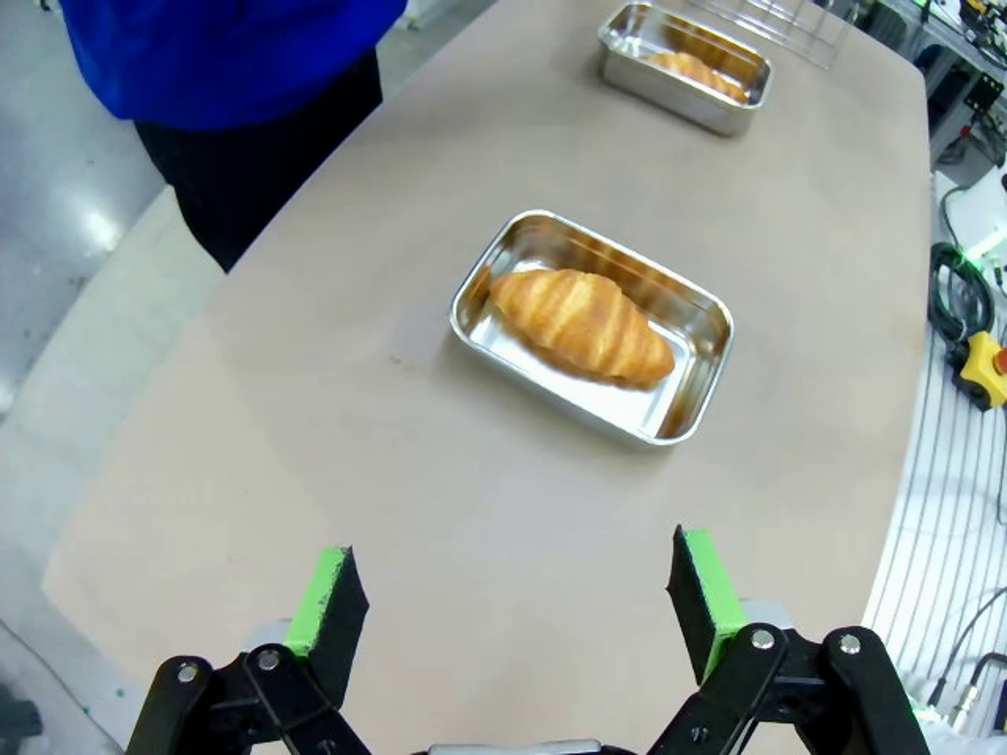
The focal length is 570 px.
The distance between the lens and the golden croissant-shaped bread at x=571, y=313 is 15.9 in.
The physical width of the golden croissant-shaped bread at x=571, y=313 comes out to 2.7 in.
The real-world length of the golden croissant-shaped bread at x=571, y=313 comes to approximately 5.2 in.
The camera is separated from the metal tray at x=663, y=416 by 16.5 in.
